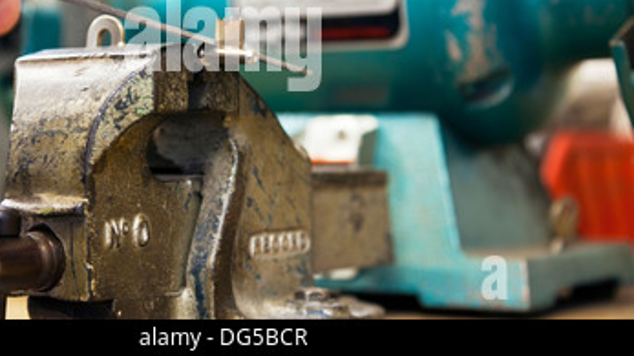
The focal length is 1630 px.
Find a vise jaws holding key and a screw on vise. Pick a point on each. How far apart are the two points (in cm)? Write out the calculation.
Vise jaws holding key: at (159, 198), depth ≈ 58.4 cm
Screw on vise: at (8, 260), depth ≈ 52.1 cm
Offset in the image plane ≈ 4.8 cm
Depth offset = 58.4 - 52.1 = 6.3 cm
Total distance = √(offset in the image plane² + depth offset²) = √(4.8² + 6.3²) = 7.9 cm
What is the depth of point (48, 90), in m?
0.582
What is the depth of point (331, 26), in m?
0.805
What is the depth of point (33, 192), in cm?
56.7
